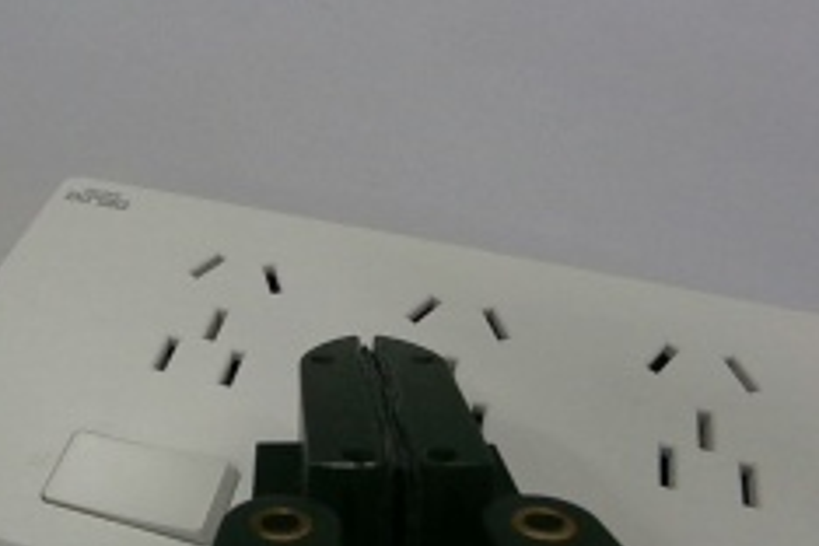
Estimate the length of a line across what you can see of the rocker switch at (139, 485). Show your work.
Real span ≈ 1.3 cm
Edges: (129, 522), (151, 445)
Span in pixels = √((151 - 129)² + (522 - 445)²) = 80 px
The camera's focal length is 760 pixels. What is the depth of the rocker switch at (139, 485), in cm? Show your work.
Depth = focal length × real span / span in pixels = 760 × 1.3 / 80 = 12.3 cm
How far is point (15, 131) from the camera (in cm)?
22.4
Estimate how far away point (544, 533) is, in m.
0.070
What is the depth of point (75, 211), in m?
0.165
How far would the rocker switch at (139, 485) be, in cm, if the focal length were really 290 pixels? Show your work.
Depth = focal length × real span / span in pixels = 290 × 1.3 / 80 = 4.7 cm
